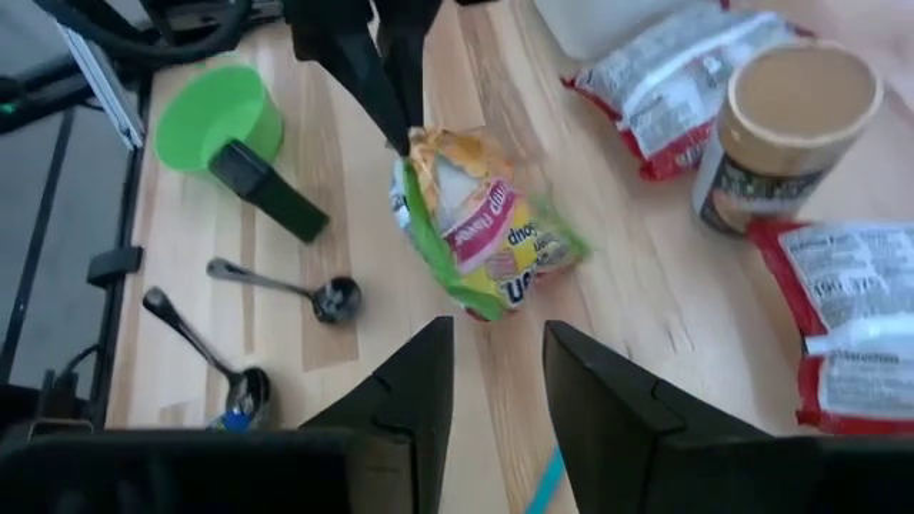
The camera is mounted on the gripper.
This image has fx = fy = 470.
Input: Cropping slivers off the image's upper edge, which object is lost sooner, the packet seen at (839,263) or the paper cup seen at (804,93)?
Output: the paper cup
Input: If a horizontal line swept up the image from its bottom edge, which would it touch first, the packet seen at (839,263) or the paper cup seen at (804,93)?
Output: the packet
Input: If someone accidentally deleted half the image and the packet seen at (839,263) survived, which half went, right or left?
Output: left
